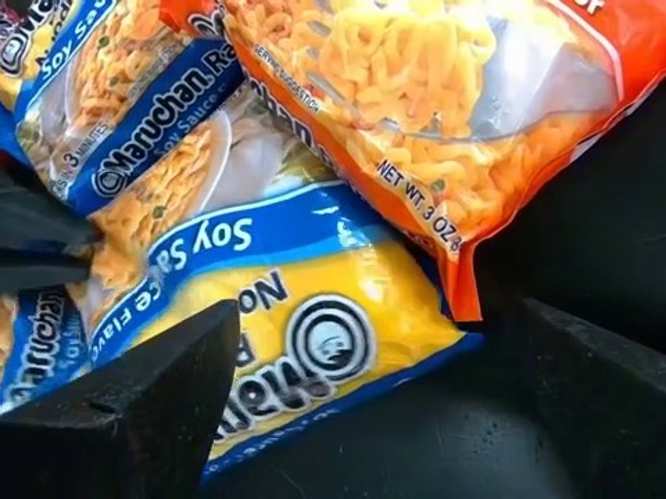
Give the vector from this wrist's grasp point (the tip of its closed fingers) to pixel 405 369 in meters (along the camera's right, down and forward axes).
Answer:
(0.006, 0.013, 0.007)

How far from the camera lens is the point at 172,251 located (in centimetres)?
13.9

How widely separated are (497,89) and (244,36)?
0.219 feet

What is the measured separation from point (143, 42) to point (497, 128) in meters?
0.136

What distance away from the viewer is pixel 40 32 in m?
0.204

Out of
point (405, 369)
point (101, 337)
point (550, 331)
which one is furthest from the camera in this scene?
point (101, 337)

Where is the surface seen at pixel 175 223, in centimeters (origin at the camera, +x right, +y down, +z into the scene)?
(-4.9, -0.8, 14.1)

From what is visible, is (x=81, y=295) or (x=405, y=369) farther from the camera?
(x=81, y=295)

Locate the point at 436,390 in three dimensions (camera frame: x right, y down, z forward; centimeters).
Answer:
(3.2, 4.3, 13.8)

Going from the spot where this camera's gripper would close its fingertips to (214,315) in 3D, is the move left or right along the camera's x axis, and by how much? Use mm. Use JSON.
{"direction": "left", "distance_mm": 38}

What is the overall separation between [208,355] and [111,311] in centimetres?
7.8

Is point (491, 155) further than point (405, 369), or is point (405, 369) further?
point (405, 369)

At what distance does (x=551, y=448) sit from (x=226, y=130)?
132mm

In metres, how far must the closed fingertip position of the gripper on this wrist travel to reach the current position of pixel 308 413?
0.036

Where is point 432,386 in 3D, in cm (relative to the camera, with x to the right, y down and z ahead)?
(3.0, 4.2, 13.8)

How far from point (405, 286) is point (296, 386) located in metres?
0.039

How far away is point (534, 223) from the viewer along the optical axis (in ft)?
0.423

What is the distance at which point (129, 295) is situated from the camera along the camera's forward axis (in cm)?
14.7

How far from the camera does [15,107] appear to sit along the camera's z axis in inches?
7.93

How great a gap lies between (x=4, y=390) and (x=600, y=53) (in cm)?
22.1

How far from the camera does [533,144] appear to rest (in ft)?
0.307

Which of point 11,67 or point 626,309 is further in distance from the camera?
point 11,67

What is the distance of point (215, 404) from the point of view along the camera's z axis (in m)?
0.092

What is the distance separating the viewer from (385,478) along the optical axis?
142 millimetres

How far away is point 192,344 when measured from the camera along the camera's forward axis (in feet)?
0.266

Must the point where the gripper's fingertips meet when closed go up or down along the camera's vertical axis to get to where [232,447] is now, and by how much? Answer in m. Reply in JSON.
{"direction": "down", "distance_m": 0.038}

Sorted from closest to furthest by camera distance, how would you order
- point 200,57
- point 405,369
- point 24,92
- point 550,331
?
point 550,331 → point 405,369 → point 200,57 → point 24,92
